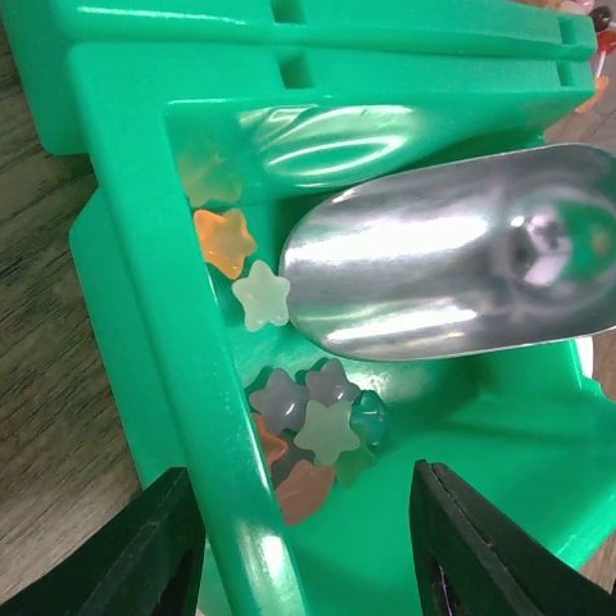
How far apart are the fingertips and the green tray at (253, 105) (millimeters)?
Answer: The gap is 70 mm.
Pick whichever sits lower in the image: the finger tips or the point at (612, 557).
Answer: The point at (612, 557) is lower in the image.
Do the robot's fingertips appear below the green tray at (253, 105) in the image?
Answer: Yes.
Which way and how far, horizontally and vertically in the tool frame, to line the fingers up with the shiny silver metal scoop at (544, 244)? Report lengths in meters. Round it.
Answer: It's 0.07 m right and 0.03 m up.
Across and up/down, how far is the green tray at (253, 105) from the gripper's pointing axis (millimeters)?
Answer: You'd move 9 mm left and 68 mm up.
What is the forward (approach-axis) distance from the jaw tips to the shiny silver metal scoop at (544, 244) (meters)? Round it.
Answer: Something like 0.07 m.
